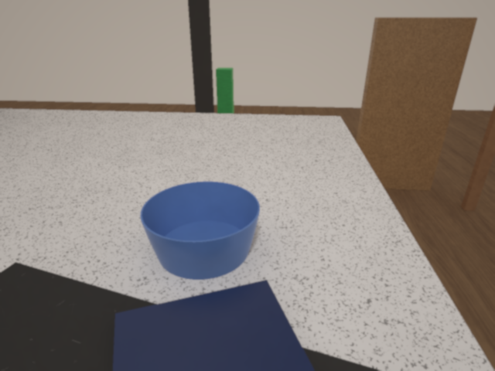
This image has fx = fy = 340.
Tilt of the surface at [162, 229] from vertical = 14°
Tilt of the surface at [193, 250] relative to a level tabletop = 80°
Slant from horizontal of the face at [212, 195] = 79°
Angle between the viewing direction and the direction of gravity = 63°
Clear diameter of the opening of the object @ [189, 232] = 4 inches
